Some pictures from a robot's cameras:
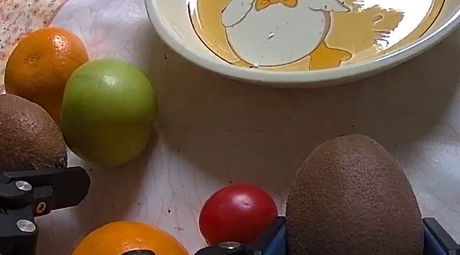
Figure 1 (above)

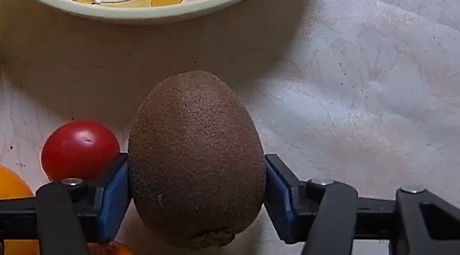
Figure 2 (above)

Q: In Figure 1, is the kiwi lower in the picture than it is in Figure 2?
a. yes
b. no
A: a.
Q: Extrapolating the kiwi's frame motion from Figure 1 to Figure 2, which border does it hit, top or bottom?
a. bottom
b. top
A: b.
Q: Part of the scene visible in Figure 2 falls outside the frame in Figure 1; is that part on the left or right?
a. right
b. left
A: a.
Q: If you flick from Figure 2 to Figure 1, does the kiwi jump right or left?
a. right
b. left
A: a.
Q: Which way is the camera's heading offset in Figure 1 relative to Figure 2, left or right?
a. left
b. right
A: a.
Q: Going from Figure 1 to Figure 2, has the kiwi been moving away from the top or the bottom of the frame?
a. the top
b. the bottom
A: b.
